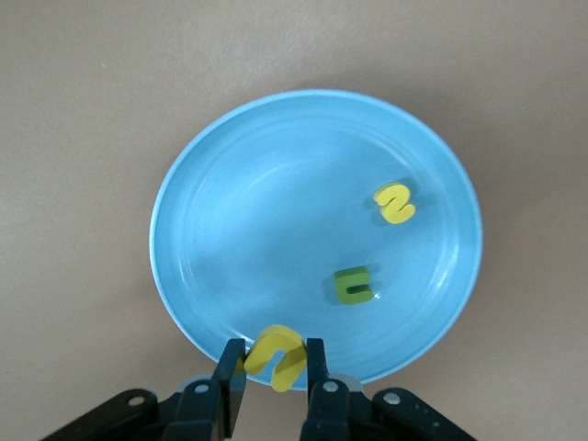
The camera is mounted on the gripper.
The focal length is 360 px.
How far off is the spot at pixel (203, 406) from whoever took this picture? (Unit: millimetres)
107mm
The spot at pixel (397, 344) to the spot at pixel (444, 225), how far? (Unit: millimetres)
88mm
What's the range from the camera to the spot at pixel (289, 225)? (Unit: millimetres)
227mm
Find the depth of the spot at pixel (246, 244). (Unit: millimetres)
230mm
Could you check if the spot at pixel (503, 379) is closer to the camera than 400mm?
Yes
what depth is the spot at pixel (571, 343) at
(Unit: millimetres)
267mm
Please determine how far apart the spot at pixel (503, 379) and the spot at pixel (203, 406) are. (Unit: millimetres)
265mm
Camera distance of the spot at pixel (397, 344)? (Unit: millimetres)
244mm
